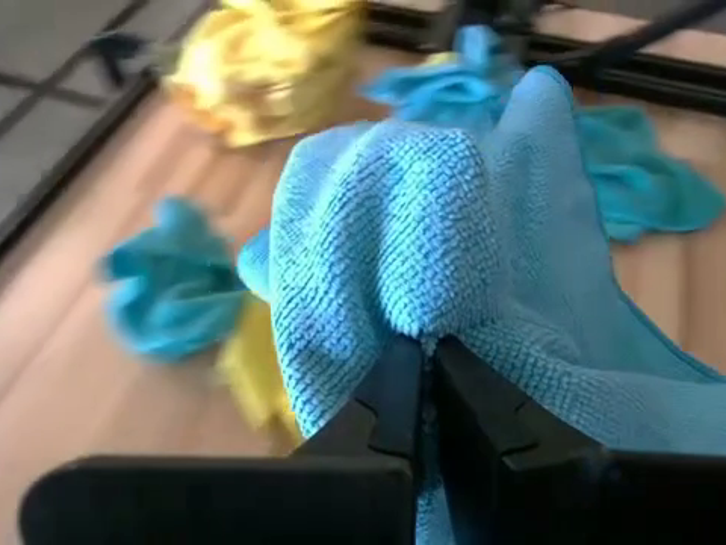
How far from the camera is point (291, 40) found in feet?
1.670

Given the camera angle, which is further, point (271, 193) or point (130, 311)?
point (271, 193)

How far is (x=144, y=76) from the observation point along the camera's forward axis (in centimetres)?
62.2

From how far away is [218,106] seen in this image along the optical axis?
1.656ft

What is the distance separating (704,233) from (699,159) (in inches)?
4.48

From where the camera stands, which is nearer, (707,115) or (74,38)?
(707,115)

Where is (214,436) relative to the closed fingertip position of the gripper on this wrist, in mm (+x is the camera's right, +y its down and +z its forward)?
(-133, 110, 283)

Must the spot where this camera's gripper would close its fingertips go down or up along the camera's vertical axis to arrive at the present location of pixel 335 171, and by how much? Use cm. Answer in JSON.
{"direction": "up", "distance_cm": 4.2}

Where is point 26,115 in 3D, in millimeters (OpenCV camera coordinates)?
(-1295, -603, 1929)

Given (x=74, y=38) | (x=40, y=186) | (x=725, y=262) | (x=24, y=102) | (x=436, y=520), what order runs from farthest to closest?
(x=74, y=38)
(x=24, y=102)
(x=40, y=186)
(x=725, y=262)
(x=436, y=520)

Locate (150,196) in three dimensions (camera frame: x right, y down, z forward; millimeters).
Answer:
(-226, -81, 532)

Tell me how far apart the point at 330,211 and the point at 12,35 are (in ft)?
9.158

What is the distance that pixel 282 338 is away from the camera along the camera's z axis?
0.104 metres

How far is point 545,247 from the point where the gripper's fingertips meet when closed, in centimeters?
4.6

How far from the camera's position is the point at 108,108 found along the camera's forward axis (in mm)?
592

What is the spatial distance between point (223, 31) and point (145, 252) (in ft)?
0.857

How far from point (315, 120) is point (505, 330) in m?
0.504

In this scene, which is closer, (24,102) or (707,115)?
(707,115)

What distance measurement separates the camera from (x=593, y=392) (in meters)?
0.098

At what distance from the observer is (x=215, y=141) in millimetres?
576

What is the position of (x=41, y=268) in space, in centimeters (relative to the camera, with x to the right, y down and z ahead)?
(-31.0, -0.4, 48.2)

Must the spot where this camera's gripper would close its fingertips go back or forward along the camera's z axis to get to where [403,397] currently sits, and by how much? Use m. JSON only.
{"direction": "back", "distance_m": 0.035}

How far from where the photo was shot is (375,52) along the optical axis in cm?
66.6

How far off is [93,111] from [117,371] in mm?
1867

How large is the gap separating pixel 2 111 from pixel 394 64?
1.976 metres

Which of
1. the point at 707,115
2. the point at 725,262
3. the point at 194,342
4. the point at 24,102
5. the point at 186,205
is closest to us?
the point at 194,342

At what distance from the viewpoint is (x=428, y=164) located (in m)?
0.104
